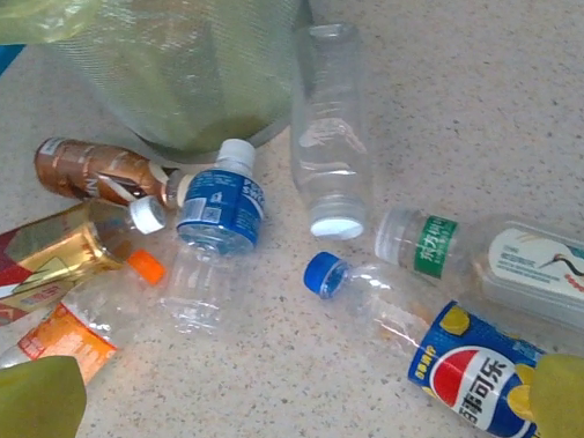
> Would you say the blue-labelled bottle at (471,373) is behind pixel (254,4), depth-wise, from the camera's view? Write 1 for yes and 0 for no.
0
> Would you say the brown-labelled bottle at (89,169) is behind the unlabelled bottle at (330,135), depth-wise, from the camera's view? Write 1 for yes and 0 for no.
1
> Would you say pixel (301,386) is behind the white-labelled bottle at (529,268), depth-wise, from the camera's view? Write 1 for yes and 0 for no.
1
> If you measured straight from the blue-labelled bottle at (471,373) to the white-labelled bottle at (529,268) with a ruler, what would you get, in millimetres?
68 millimetres.
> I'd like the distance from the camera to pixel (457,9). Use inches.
17.1 inches.
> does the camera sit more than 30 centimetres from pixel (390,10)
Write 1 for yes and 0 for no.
1
